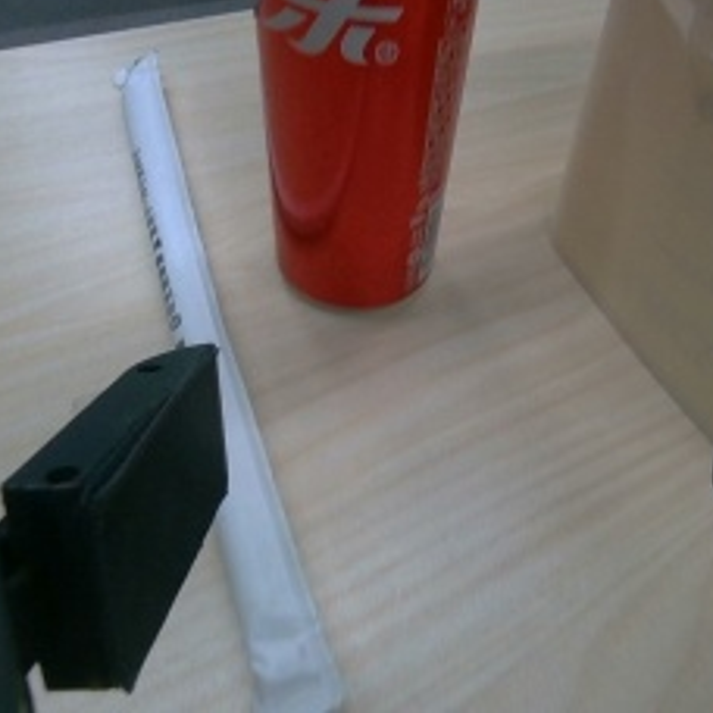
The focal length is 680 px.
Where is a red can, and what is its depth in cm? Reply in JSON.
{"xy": [364, 23], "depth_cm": 16.2}
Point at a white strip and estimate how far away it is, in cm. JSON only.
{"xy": [292, 658], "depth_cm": 16.6}
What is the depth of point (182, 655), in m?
0.165
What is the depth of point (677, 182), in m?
0.194
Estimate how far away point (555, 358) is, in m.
0.233
